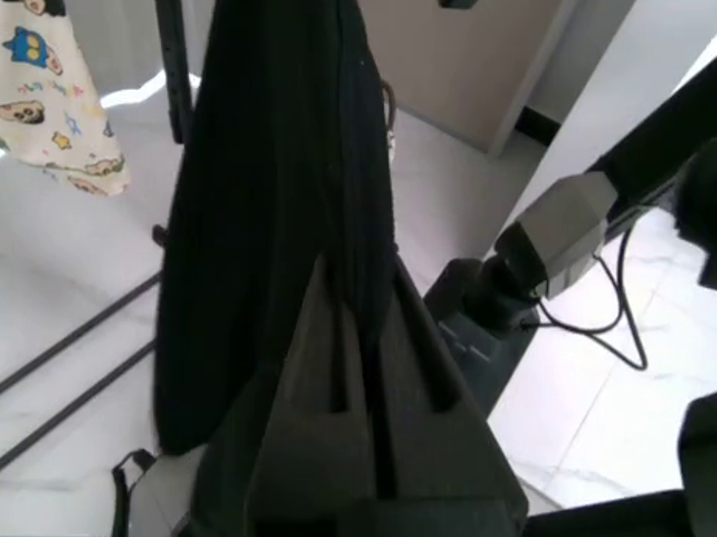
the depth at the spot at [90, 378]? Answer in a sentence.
I'd estimate 105.1 centimetres.
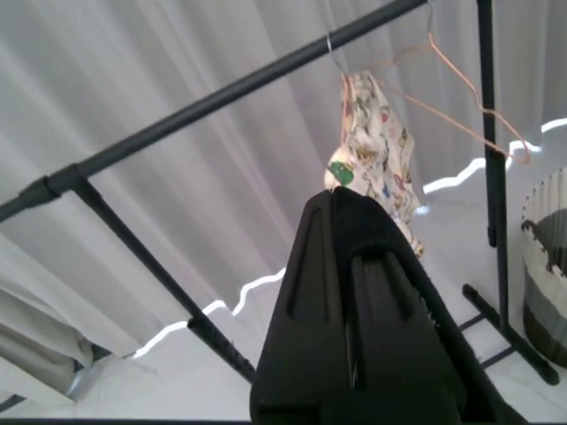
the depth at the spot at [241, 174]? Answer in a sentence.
I'd estimate 147.4 centimetres.
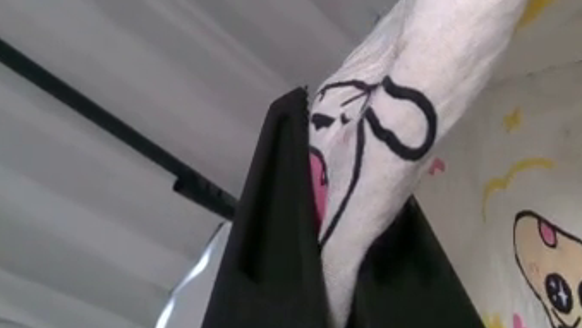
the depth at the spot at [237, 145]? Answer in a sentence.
I'd estimate 167.1 centimetres.
